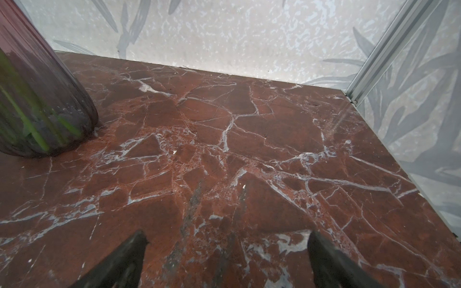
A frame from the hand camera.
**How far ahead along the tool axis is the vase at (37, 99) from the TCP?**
Approx. 105mm

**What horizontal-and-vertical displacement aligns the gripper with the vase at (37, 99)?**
Left 196mm, then up 53mm

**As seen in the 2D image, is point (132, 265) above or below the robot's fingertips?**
Below

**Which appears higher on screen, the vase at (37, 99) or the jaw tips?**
The vase at (37, 99)

